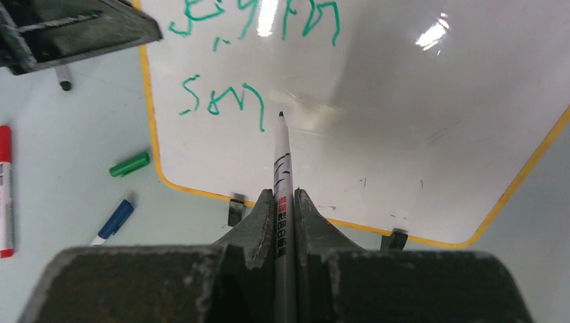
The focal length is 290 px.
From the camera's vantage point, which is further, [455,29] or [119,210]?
[119,210]

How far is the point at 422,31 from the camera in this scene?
177 millimetres

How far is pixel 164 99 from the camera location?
0.759 feet

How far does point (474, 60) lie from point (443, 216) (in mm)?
130

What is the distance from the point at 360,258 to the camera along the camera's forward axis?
0.111 ft

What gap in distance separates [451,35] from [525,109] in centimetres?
7.4

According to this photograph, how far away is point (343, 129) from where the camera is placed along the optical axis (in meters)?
0.221

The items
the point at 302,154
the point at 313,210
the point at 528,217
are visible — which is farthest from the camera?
the point at 528,217

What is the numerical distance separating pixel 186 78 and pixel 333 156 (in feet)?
0.423

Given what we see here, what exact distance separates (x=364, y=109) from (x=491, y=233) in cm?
20.0

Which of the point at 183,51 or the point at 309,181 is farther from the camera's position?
the point at 309,181

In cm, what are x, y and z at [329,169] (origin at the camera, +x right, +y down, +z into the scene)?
(3.5, 0.6, 24.2)

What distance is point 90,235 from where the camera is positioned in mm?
293

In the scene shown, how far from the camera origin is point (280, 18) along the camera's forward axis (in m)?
0.185

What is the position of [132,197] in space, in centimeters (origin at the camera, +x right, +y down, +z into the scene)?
(-16.3, 3.6, 30.2)

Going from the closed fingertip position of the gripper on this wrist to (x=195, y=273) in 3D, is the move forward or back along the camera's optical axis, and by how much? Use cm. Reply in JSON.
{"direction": "back", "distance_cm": 11.7}

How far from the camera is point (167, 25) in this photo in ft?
0.654

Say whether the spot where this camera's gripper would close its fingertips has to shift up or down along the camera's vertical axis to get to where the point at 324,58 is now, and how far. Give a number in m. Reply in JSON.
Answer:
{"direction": "up", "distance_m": 0.088}

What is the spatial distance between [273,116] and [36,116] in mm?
291

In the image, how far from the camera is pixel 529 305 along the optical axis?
27.1cm

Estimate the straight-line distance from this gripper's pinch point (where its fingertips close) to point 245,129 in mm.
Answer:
102

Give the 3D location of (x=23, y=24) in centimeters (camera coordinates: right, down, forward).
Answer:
(-16.5, -8.6, 17.9)

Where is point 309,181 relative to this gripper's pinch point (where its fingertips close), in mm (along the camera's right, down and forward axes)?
(20, -1, 103)

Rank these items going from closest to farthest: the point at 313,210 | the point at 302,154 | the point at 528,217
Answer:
the point at 313,210
the point at 302,154
the point at 528,217

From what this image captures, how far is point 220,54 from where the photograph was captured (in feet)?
0.671

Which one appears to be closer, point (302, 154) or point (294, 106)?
point (294, 106)

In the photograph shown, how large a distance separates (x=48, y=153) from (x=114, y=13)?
0.213 metres
